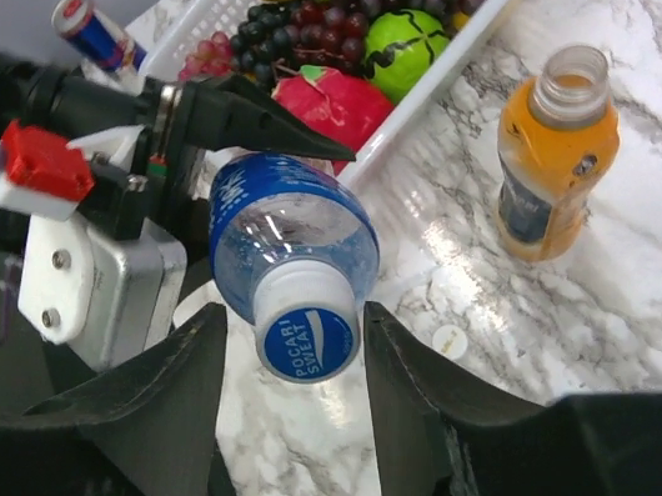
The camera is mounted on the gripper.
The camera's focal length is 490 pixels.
Which way could the white cap located at (304, 299) slide in the image and risk hitting the bottle located at (558, 121), right or left?
right
Would pushing the bottle located at (558, 121) toward the gripper mean moving it leftward in the camera's view?
yes
